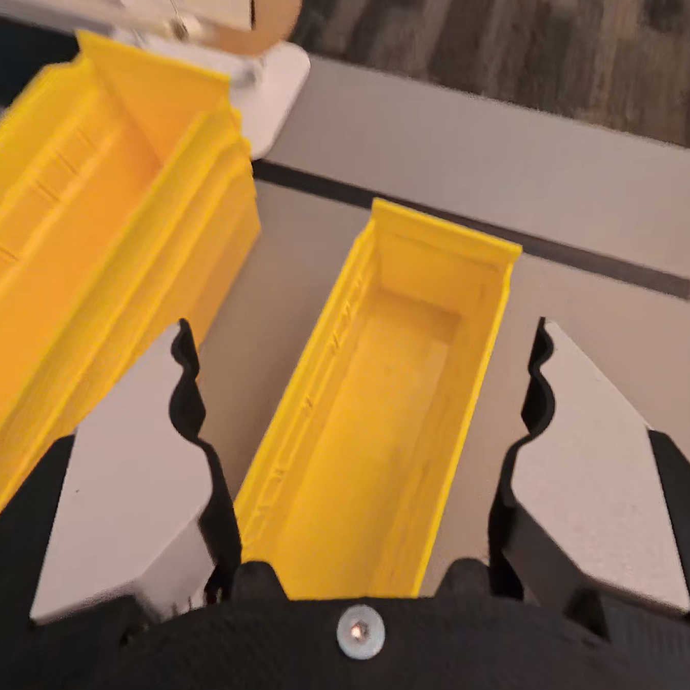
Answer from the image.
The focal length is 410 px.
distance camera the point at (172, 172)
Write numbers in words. two hundred thirty-seven millimetres
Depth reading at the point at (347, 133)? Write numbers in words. four hundred thirty-five millimetres
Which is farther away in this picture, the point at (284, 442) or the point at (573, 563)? the point at (284, 442)
